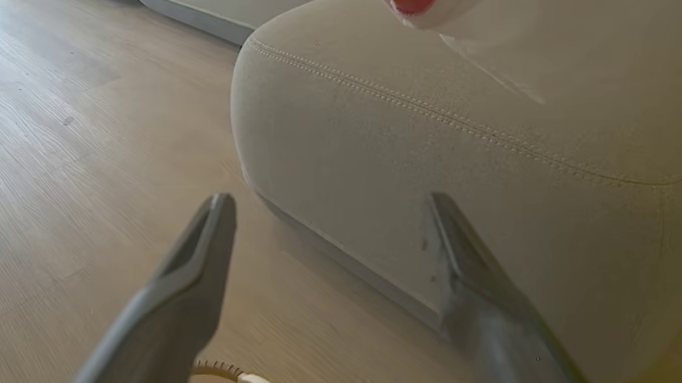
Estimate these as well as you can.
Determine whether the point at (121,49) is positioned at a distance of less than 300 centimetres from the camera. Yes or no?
yes

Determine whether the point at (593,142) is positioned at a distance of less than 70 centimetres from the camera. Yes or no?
yes

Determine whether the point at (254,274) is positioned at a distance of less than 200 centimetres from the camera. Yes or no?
yes

